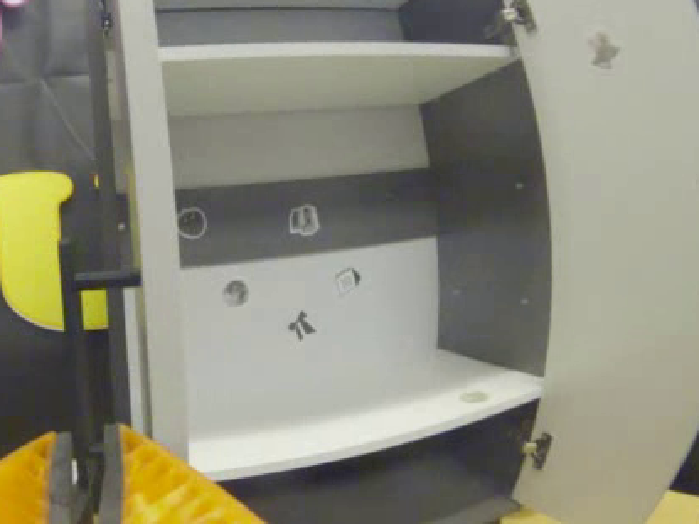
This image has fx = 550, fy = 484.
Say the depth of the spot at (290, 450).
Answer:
59.8 centimeters
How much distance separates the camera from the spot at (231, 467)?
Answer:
54.8 centimeters
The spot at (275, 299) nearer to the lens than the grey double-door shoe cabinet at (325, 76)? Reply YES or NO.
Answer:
NO
